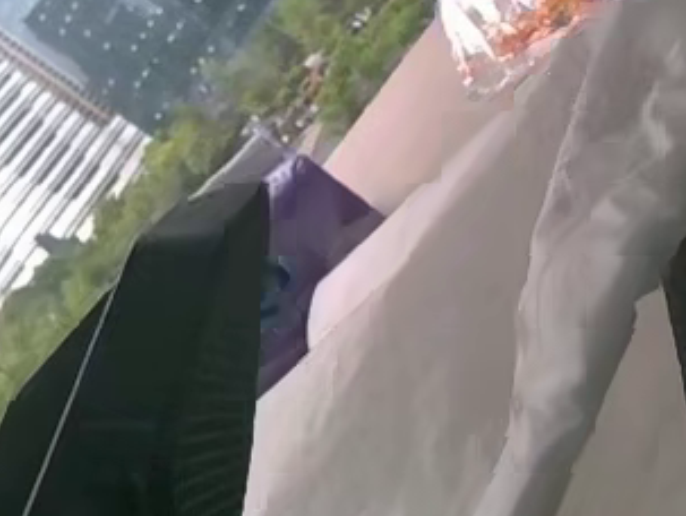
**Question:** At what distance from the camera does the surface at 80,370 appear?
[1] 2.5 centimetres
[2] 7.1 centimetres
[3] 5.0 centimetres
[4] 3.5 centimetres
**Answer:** [2] 7.1 centimetres

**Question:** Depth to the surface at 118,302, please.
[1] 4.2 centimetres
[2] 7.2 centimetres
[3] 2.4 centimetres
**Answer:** [2] 7.2 centimetres

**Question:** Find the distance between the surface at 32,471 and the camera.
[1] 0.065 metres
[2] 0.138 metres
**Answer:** [1] 0.065 metres

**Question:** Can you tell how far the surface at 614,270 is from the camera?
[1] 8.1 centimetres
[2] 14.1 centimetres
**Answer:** [1] 8.1 centimetres

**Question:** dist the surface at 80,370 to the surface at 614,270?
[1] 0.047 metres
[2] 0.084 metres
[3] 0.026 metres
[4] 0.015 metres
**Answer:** [1] 0.047 metres

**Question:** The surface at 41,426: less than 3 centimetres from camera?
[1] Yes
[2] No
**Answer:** [2] No

